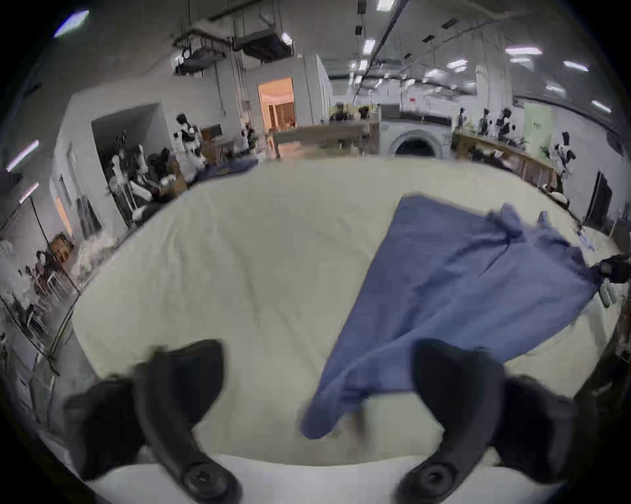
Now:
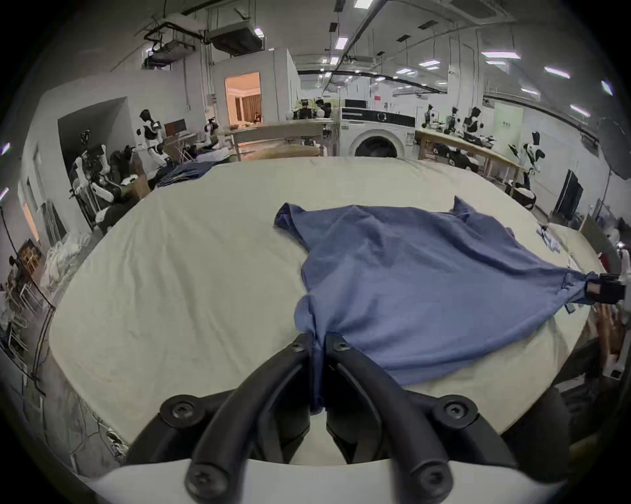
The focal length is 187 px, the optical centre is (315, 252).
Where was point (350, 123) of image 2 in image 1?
[389, 124]
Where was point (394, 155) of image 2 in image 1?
[433, 156]
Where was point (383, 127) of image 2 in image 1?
[421, 128]
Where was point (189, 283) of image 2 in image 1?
[245, 261]
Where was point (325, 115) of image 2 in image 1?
[362, 117]
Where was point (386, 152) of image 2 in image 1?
[424, 154]
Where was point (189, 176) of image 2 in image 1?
[234, 171]
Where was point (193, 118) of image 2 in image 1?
[228, 124]
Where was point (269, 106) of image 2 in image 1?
[303, 113]
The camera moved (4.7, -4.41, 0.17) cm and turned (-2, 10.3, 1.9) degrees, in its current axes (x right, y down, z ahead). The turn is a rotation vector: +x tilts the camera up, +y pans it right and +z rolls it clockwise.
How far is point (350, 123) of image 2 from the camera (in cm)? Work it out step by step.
In image 1: (389, 124)
Lens distortion: too large to triangulate
Depth by eye ≈ 110.3 cm
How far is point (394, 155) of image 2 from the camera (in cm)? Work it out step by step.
In image 1: (433, 156)
Lens distortion: too large to triangulate
Depth by eye ≈ 127.7 cm
